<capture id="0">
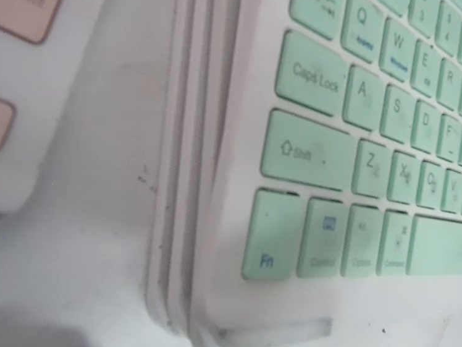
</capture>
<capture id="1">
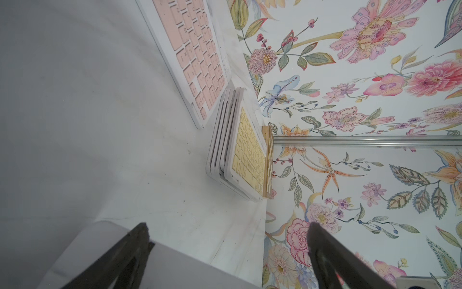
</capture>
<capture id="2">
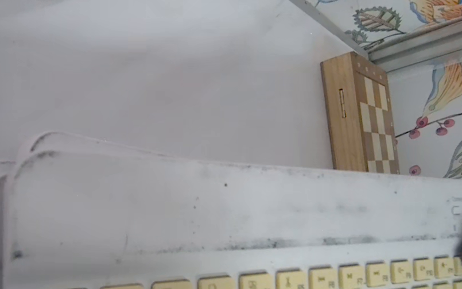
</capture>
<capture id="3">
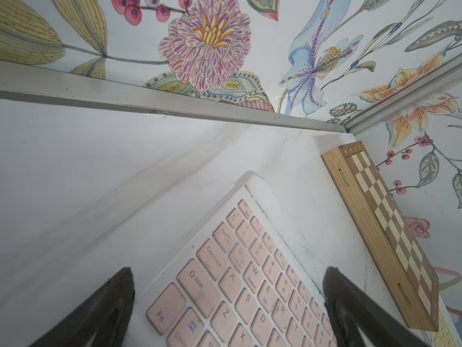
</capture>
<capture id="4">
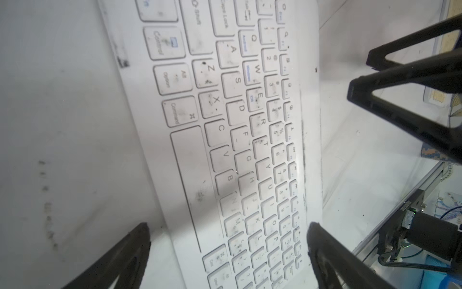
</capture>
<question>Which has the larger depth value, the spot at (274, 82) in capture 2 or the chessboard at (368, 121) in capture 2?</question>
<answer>the chessboard at (368, 121) in capture 2</answer>
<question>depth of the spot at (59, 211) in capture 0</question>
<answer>3.9 in</answer>
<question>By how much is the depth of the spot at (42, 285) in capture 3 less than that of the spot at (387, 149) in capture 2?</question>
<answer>14.5 in</answer>
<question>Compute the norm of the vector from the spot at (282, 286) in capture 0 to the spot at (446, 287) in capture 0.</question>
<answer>3.3 in</answer>
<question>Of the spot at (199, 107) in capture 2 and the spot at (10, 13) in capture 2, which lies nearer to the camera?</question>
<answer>the spot at (10, 13) in capture 2</answer>
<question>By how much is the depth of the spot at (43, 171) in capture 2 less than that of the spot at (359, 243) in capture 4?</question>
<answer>6.2 in</answer>
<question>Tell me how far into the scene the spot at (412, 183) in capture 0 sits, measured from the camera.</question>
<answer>4.9 in</answer>
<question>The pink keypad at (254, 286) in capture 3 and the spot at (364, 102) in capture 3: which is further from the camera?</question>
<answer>the spot at (364, 102) in capture 3</answer>
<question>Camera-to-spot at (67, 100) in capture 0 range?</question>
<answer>3.9 in</answer>
